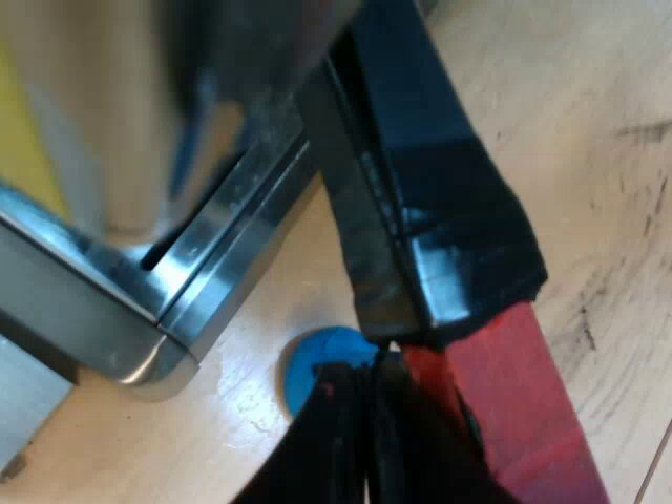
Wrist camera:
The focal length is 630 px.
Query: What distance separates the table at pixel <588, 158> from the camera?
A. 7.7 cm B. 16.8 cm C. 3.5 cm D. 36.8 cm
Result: D
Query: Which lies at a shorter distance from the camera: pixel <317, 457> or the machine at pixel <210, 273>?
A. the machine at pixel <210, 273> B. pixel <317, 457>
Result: B
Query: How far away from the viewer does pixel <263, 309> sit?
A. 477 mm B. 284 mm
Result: B
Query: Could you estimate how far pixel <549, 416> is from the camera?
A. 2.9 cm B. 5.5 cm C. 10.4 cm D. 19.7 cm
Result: C
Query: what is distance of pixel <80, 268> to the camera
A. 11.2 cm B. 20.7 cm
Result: B
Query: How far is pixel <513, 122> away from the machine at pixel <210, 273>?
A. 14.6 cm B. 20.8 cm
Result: B
